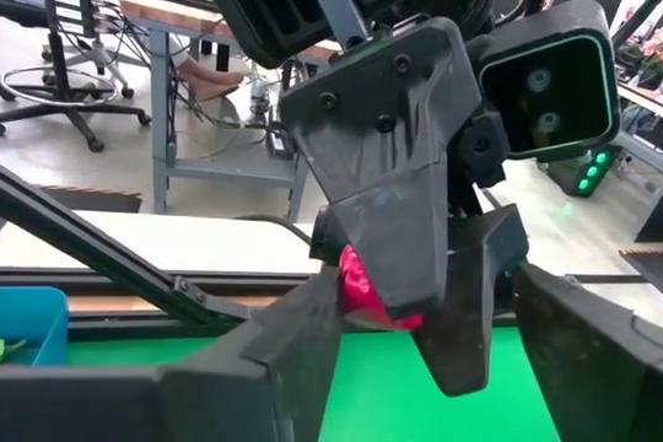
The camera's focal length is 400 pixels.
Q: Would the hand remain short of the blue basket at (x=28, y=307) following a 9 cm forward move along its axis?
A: Yes
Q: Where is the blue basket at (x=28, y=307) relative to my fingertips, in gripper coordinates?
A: 28.6 cm to the left; 11.4 cm down; 16.4 cm forward
